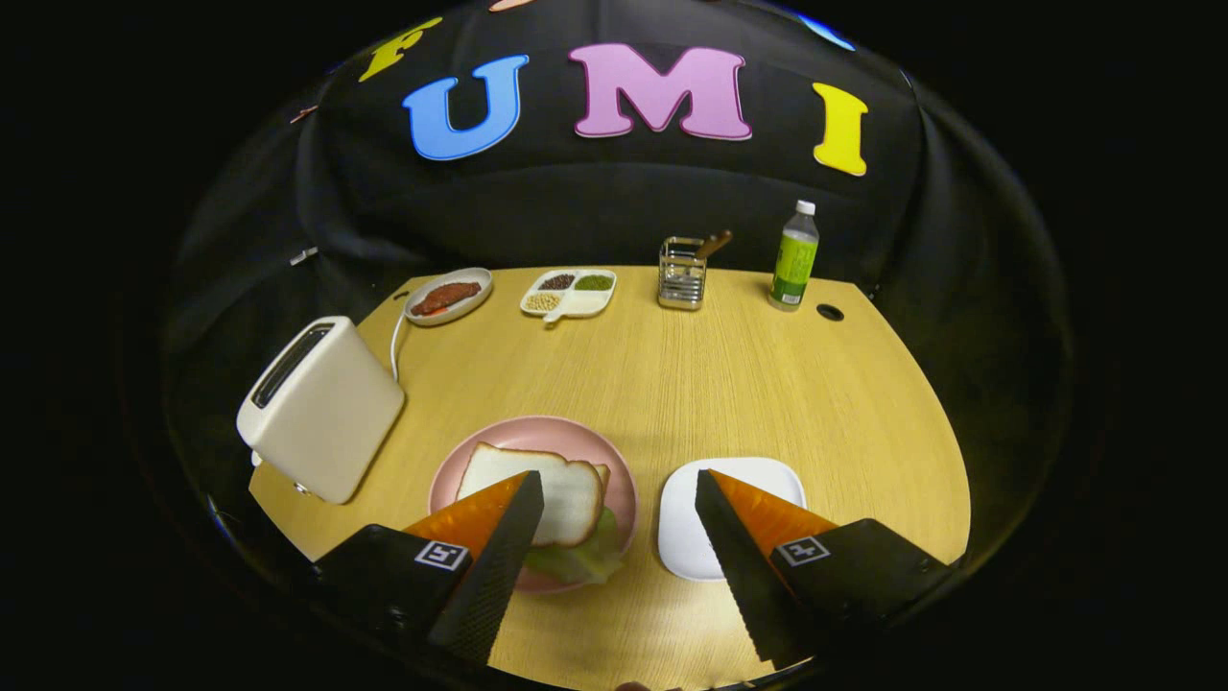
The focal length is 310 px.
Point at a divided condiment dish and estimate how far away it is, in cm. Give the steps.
Pixel: (569, 291)
Opposite edges: (520, 302), (614, 286)
Size in the image = √((614 − 520)² + (302 − 286)²) = 95 px
Physical size ≈ 17.0 cm
Distance from the camera = focal length × physical size / size in the image = 310 × 17.0 / 95 = 55.5 cm
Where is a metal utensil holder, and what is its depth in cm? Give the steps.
Pixel: (682, 274)
Opposite edges: (659, 272), (705, 273)
Size in the image = √((705 − 659)² + (273 − 272)²) = 46 px
Physical size ≈ 7.4 cm
Distance from the camera = focal length × physical size / size in the image = 310 × 7.4 / 46 = 49.9 cm
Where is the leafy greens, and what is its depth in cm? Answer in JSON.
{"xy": [585, 557], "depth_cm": 20.9}
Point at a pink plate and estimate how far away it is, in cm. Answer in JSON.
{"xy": [628, 489], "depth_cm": 25.5}
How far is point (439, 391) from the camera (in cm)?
39.0
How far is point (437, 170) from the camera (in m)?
0.51
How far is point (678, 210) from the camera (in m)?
0.59
